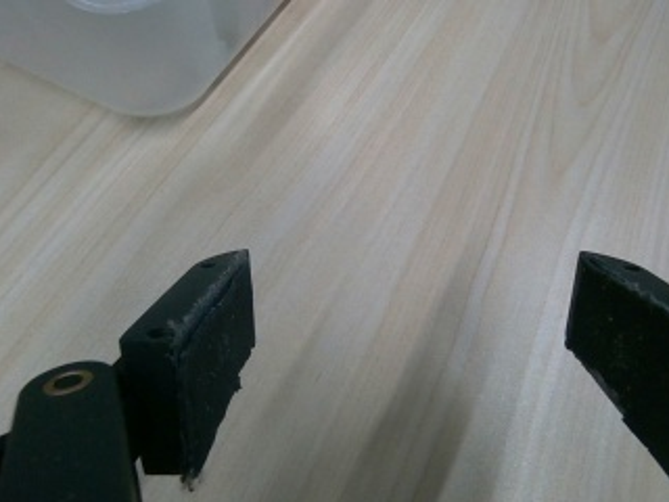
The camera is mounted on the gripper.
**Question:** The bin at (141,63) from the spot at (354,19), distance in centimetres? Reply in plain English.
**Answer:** It's about 9.5 cm.

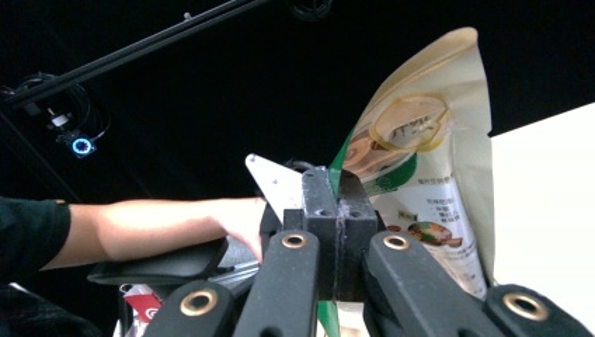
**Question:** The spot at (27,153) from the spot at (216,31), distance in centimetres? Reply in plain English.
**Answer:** It's about 78.1 cm.

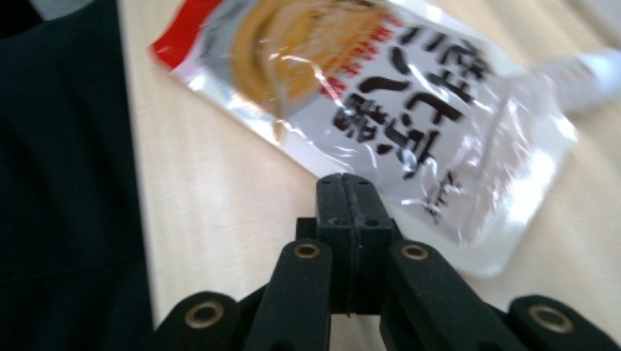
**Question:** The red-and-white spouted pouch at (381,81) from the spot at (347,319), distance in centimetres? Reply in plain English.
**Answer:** It's about 7.9 cm.

